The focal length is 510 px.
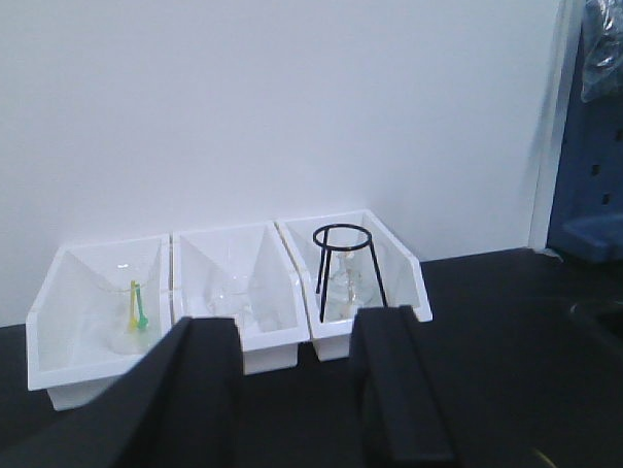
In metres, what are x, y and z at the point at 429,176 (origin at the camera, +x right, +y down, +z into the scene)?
(0.193, -0.093, 0.833)

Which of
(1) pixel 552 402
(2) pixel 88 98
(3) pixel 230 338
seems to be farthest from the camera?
(2) pixel 88 98

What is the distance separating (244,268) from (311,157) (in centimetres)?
20.2

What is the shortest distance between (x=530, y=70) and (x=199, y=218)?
1.839 ft

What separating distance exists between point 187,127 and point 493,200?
526mm

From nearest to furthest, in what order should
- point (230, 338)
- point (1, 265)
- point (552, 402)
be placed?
point (230, 338) → point (552, 402) → point (1, 265)

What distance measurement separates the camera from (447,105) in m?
0.79

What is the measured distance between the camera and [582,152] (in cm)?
85.2

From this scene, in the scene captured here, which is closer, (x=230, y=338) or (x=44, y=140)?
(x=230, y=338)

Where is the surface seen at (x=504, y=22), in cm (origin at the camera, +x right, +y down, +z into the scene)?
(28.4, -31.3, 75.6)

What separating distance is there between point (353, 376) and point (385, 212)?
2.447 ft

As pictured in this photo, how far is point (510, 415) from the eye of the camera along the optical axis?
570 millimetres

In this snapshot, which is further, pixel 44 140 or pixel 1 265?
pixel 1 265

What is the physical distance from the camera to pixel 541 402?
1.933 feet

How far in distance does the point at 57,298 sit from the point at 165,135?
0.25 meters

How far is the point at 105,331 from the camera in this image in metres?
0.69

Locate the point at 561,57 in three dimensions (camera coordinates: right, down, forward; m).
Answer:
(0.385, -0.273, 0.794)

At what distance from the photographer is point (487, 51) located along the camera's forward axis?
76.9 centimetres

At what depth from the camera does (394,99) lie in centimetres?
76.2

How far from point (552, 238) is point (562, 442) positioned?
0.46 m

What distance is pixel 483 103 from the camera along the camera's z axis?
31.63 inches

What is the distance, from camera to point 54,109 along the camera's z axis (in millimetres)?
644

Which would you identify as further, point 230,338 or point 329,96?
point 329,96
